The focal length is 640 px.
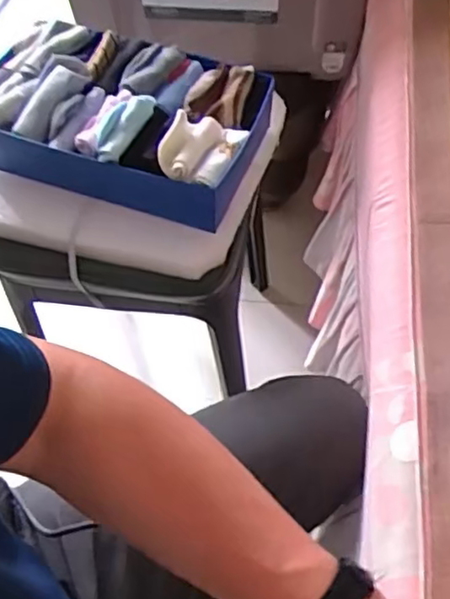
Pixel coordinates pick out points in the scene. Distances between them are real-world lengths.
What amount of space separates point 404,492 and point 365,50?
75.3 centimetres

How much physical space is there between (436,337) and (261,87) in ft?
1.152

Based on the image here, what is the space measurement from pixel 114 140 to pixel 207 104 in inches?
4.83

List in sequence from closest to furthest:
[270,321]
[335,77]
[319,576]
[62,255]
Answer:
[319,576]
[62,255]
[335,77]
[270,321]

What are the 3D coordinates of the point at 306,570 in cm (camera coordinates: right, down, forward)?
(4.7, 15.6, 36.6)

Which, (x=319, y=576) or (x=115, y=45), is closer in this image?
(x=319, y=576)

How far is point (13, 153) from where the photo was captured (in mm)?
713

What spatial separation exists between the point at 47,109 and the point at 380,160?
0.370 meters

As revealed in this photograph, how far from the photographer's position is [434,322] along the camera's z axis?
56.3 centimetres

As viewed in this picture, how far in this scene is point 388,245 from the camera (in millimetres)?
621

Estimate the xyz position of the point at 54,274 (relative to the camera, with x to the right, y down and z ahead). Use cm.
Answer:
(-19.5, -2.9, 74.0)

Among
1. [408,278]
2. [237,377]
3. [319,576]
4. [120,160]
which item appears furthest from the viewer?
[237,377]

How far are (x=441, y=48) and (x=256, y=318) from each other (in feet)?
2.180

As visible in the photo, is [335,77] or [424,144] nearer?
[424,144]

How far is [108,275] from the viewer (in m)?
0.724

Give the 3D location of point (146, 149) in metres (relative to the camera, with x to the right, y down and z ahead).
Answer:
(-0.079, -0.150, 0.641)

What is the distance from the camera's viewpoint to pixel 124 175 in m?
0.667

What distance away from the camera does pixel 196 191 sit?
0.650 metres

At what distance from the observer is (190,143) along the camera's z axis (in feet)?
2.158

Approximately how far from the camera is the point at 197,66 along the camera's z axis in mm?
744

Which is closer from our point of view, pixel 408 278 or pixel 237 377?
pixel 408 278

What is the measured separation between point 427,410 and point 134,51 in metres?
0.514

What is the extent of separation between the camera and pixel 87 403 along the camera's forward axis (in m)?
0.379
